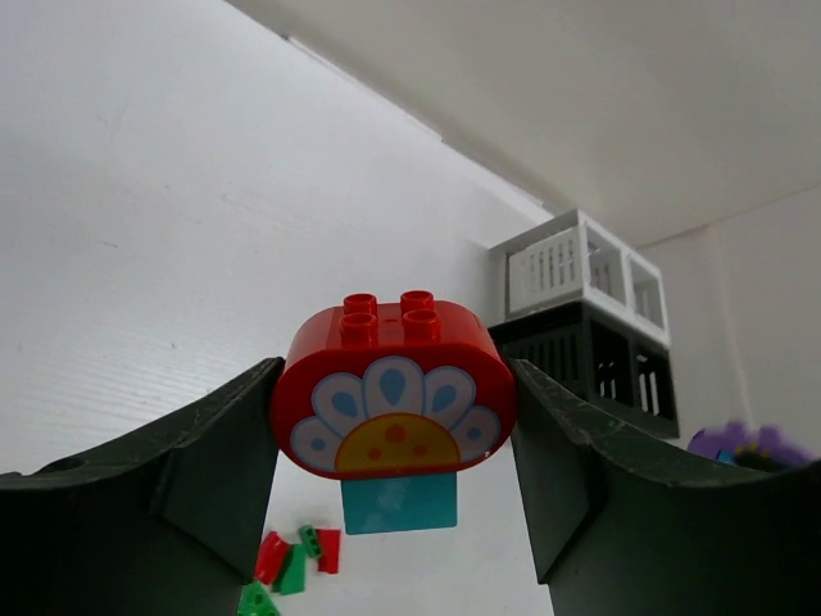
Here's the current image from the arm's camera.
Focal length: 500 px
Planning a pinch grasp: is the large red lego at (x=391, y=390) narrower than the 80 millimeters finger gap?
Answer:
yes
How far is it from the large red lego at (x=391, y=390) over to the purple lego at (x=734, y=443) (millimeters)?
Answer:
roughly 247 millimeters
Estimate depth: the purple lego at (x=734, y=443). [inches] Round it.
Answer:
roughly 11 inches
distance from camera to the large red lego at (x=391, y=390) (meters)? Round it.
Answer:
roughly 0.12 meters
